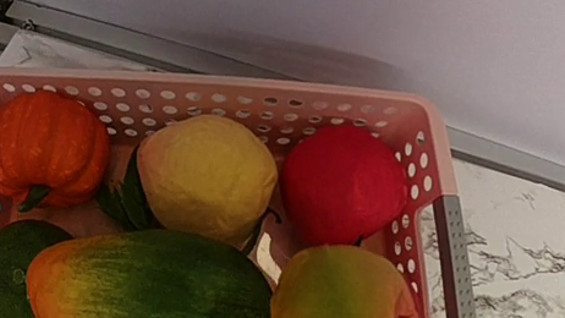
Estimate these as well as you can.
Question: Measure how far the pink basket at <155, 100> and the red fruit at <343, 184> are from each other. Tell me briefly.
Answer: approx 11.8 centimeters

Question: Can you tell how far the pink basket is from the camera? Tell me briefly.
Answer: Roughly 22.6 centimeters from the viewpoint.

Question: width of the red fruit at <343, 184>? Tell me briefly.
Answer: About 7.2 centimeters, judging by the image.

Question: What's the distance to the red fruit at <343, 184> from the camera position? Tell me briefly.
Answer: Maybe 22.6 centimeters.

